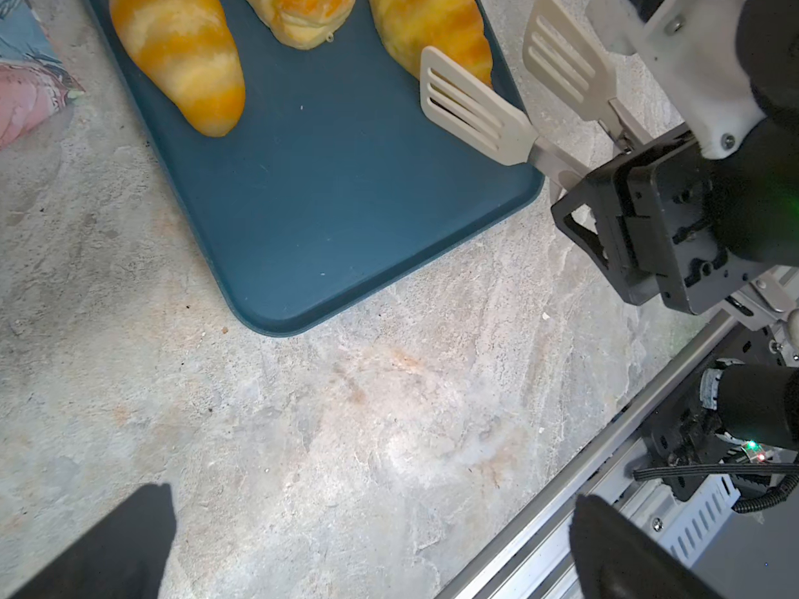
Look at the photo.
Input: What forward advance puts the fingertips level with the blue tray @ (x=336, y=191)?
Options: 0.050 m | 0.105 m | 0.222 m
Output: 0.222 m
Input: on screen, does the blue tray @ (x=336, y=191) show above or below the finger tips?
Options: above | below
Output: above
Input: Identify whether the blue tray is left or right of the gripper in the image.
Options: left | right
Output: left
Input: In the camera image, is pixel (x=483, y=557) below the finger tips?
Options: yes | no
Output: yes
